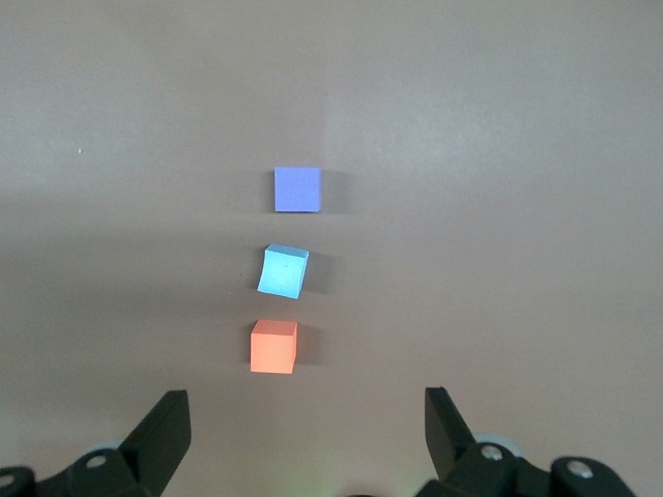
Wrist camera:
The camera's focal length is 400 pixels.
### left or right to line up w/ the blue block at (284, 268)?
Left.

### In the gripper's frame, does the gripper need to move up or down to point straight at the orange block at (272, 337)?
Down.

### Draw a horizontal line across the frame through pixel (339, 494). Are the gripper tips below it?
No.

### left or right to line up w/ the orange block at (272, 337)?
Left.

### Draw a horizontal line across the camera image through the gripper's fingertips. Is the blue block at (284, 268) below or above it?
Above.

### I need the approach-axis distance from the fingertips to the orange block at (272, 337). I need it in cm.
Approximately 41 cm.

